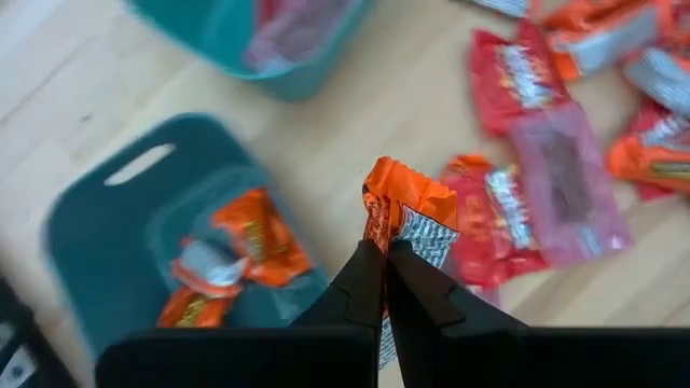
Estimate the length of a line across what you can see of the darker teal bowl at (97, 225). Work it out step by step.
True span ≈ 14.7 cm
Edge pixels: (58, 274), (266, 172)
Apparent span = √((266 − 58)² + (274 − 172)²) = 232 px
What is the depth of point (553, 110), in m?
0.26
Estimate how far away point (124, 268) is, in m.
0.26
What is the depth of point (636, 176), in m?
0.24
